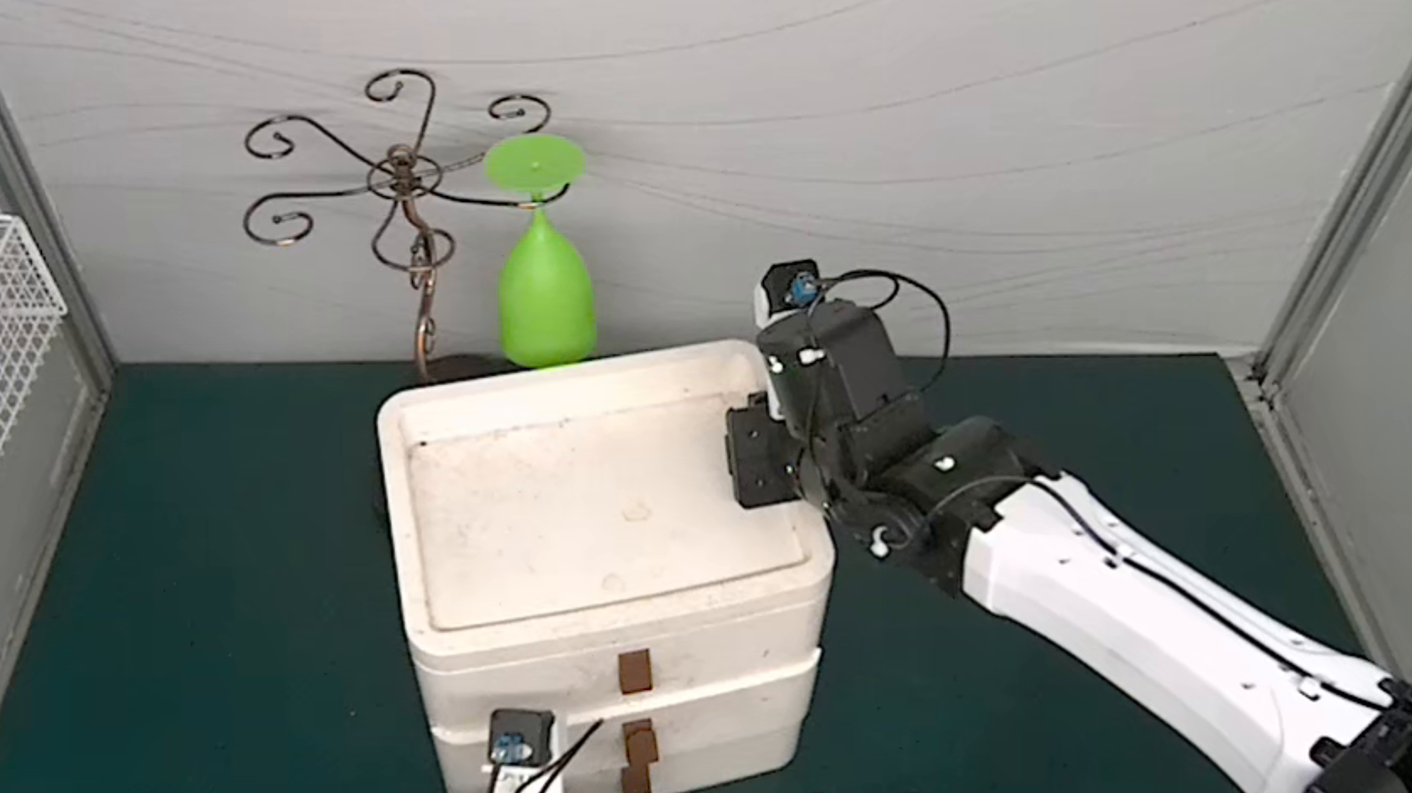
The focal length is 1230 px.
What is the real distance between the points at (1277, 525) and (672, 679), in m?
0.660
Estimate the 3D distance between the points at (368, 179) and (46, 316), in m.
0.251
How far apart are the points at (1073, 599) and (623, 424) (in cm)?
38.8
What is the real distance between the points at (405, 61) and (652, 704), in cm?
56.0
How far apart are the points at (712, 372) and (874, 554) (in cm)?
27.8
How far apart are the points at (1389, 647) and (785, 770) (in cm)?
57.2
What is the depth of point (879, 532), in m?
0.617
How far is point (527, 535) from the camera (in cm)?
80.9
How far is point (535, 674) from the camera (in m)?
0.763
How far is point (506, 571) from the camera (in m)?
0.788
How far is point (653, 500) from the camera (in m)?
0.824
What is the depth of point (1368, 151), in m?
1.083
